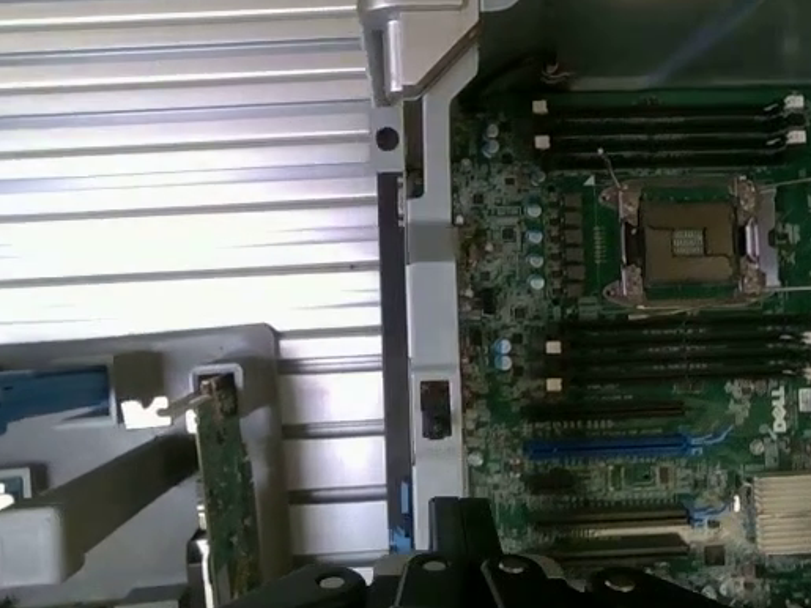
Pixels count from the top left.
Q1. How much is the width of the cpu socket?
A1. Roughly 79mm.

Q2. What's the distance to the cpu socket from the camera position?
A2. Roughly 359mm.

